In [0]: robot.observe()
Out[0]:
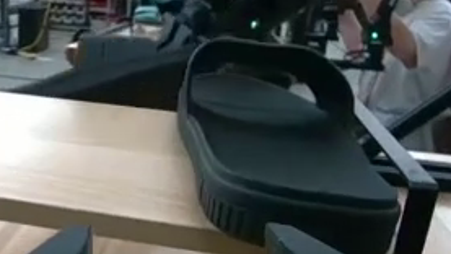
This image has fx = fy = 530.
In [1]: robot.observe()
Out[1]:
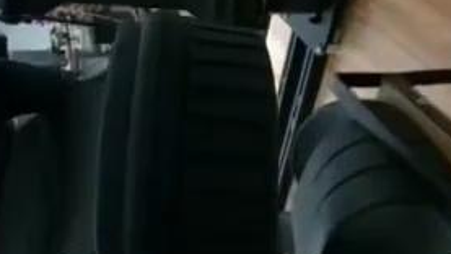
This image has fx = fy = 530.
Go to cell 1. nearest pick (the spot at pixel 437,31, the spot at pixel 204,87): spot at pixel 204,87
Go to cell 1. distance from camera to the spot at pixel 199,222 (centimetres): 7.6
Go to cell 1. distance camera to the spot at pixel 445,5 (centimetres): 51.4
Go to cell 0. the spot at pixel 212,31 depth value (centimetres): 56.8
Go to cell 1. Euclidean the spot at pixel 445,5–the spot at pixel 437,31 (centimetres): 2.4
